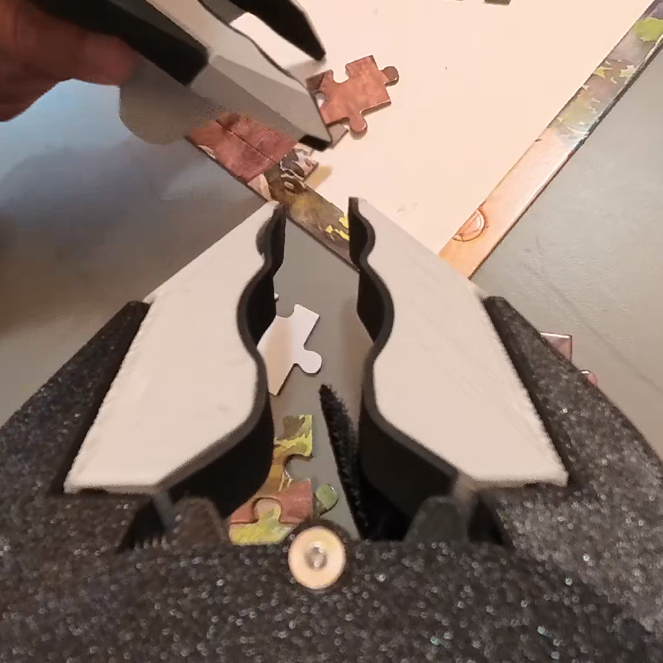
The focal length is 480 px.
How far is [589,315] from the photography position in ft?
0.522

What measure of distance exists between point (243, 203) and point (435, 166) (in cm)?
8.5

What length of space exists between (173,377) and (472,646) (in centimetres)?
5.3

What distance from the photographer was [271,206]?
0.122m

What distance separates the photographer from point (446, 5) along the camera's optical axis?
0.666 ft

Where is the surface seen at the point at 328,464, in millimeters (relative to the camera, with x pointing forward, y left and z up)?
(172, 1, -43)

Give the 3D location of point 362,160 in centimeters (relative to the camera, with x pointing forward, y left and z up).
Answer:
(19.6, -1.3, 7.5)

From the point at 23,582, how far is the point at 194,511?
19 millimetres

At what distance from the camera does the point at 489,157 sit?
181mm

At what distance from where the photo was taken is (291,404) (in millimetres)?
181

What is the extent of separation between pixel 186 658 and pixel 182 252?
0.181 meters

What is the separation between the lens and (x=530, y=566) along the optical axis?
0.184 ft

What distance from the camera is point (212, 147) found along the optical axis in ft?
0.720

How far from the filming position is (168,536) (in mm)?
67

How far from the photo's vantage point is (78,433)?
0.072 m

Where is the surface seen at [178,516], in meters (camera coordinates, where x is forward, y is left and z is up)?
(0.063, 0.019, -0.022)
